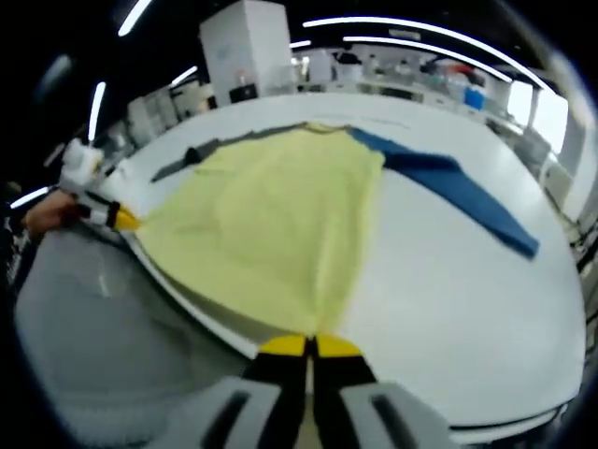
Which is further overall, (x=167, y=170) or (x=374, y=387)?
(x=167, y=170)

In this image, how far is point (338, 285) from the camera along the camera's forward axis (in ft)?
0.492

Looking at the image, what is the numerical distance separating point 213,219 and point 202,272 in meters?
0.081

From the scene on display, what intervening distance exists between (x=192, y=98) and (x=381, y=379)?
638.4 centimetres

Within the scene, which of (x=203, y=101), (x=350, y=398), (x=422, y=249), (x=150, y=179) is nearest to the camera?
(x=350, y=398)

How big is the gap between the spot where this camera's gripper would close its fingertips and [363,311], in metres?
0.033

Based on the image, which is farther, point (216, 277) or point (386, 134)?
point (386, 134)

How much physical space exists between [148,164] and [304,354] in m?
0.873

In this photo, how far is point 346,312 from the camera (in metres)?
0.136

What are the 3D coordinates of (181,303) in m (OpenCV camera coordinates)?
(-0.119, 0.058, 0.154)

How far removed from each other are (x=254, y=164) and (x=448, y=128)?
1.981 ft

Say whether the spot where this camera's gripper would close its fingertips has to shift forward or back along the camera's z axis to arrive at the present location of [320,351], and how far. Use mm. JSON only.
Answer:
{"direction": "back", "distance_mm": 35}

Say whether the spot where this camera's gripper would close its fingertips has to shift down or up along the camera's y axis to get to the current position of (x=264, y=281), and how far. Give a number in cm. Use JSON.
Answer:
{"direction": "up", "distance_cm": 2.3}

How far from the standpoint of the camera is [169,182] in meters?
0.347

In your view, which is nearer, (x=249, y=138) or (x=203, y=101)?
(x=249, y=138)

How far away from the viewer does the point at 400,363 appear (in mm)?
106

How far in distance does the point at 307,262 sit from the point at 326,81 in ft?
8.463

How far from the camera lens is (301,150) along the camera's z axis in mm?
321

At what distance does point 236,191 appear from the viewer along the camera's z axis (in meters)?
0.258

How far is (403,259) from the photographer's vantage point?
0.161 metres

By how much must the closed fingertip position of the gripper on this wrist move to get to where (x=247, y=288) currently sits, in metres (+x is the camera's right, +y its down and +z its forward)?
(-0.061, -0.017, 0.030)

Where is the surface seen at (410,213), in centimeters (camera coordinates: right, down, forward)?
(11.6, -3.3, 19.6)

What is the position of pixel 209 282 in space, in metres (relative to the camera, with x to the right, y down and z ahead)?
(-0.091, 0.036, 0.165)

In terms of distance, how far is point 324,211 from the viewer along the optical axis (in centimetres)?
20.8

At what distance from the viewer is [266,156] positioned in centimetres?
31.5

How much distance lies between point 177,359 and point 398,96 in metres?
3.616

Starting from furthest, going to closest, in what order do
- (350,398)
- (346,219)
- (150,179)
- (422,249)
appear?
(150,179), (346,219), (422,249), (350,398)
